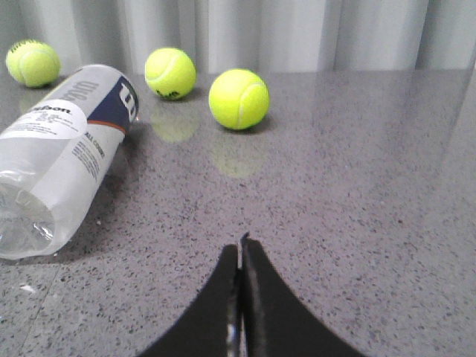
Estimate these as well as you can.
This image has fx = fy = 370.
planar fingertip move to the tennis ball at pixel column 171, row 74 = left by 3.6 in; up by 0.8 in
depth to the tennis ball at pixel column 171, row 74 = 19.0 in
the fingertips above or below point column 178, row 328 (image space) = above
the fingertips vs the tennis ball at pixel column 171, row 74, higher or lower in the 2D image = lower
